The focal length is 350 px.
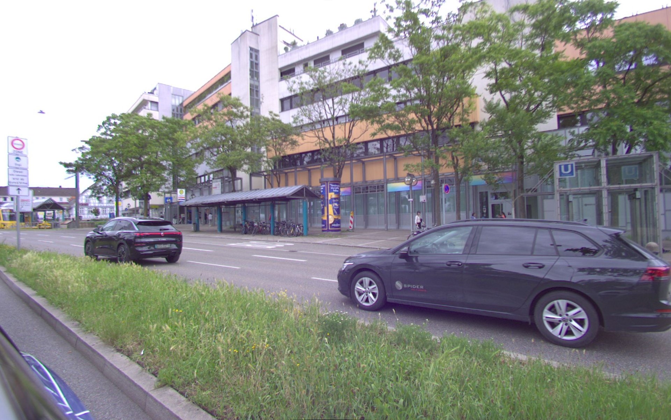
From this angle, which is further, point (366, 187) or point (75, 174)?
point (75, 174)

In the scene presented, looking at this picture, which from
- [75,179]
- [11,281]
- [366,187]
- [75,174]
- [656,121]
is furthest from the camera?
[75,179]

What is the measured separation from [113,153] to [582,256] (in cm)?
3970

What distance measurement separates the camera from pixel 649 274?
3.61 metres

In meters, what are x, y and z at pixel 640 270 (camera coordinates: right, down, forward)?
(3.25, 0.62, 3.66)

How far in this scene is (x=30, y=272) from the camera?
749cm

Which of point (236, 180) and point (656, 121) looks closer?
point (656, 121)

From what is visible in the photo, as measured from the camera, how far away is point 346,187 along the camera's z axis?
31.9m

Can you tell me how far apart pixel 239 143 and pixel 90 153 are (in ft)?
53.3

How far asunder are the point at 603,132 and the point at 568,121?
774 inches

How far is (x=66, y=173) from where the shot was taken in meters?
41.4

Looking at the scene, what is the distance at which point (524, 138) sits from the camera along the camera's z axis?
2017 centimetres

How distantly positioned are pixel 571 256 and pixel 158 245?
9.97m

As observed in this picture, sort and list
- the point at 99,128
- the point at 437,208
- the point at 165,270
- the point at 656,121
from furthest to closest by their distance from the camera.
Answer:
1. the point at 99,128
2. the point at 437,208
3. the point at 656,121
4. the point at 165,270

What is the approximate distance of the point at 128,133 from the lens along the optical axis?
37.7 metres

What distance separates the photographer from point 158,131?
138 feet

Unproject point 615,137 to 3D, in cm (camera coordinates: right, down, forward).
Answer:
(1170, -284, 1429)

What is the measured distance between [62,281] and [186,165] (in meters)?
36.5

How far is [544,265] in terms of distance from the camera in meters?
4.11

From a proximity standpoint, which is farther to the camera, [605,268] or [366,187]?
[366,187]

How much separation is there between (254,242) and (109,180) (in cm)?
3057

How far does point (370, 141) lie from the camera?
33.7 metres

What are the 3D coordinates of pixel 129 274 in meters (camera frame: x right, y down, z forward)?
(-3.77, 1.20, 6.54)
